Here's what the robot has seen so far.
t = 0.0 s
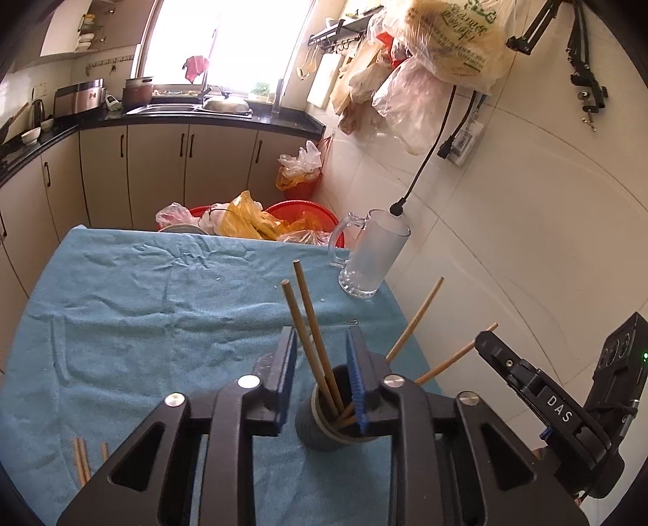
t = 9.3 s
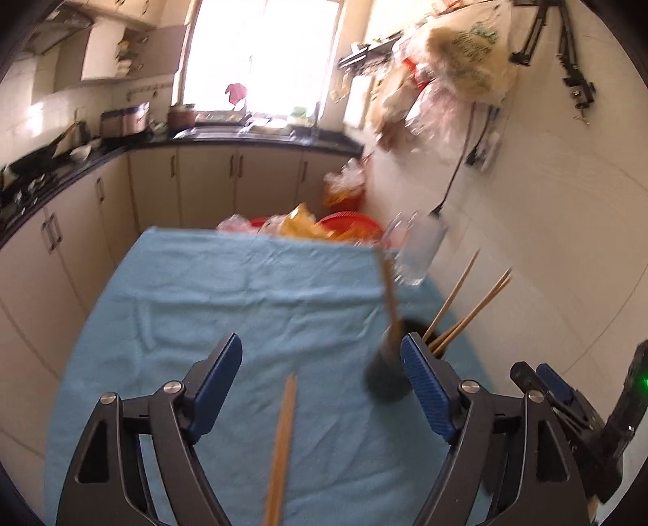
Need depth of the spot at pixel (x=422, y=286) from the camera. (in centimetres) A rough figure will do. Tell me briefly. Roughly 54 cm.
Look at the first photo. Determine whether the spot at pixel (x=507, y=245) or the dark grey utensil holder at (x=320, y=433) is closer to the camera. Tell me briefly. It's the dark grey utensil holder at (x=320, y=433).
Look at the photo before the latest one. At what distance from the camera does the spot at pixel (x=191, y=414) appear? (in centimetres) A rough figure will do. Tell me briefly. Around 6 cm.
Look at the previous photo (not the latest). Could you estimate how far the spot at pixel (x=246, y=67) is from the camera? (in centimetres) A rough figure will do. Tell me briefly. 123 cm from the camera.
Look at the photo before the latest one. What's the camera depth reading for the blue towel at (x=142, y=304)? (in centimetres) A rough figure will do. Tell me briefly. It's about 30 cm away.
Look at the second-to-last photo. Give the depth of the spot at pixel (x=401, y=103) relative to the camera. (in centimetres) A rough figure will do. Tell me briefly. Roughly 48 cm from the viewpoint.
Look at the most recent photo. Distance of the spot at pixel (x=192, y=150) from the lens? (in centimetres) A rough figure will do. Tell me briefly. 115 cm, roughly.
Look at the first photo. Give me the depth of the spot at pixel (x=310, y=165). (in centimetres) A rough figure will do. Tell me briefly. Close to 106 cm.
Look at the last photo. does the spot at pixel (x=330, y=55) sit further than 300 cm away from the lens no
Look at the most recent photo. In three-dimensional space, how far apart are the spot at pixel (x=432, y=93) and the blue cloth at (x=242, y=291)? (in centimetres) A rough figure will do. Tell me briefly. It's about 69 cm.
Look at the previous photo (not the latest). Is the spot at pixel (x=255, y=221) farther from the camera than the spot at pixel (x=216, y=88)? no
